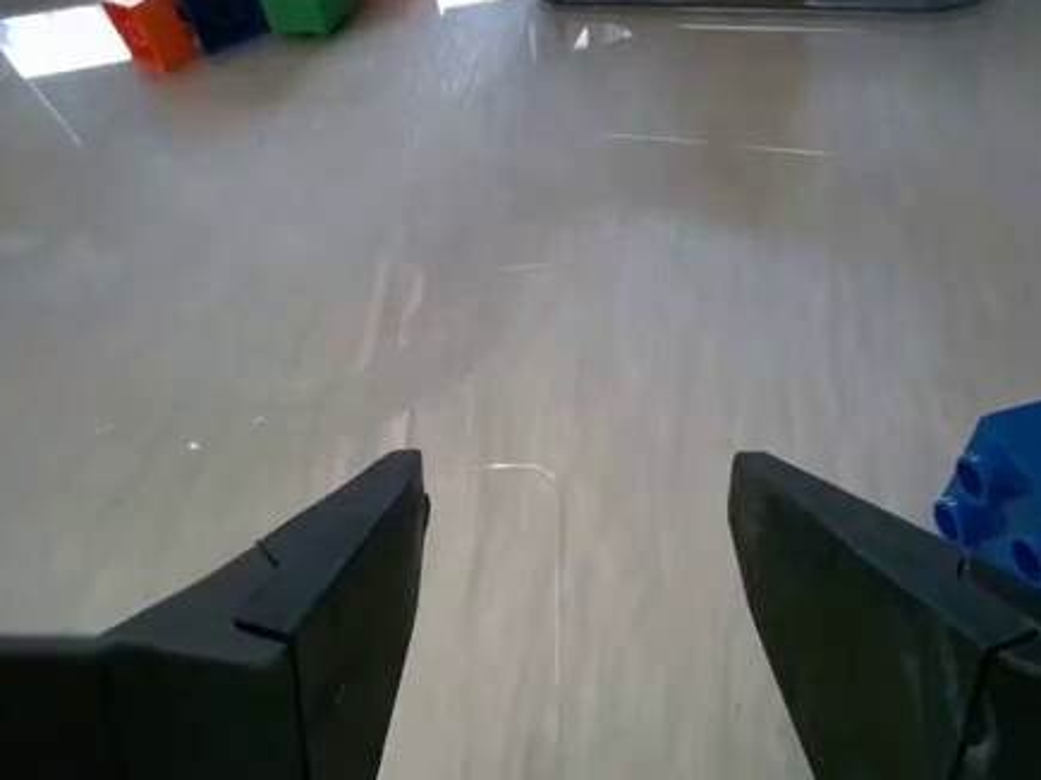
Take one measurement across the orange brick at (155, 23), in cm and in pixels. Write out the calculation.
Actual size ≈ 2.9 cm
Endpoints: (124, 39), (178, 12)
Apparent size = √((178 − 124)² + (39 − 12)²) = 60 px
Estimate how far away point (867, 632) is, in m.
0.071
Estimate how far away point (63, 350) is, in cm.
24.3
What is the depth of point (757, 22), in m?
0.288
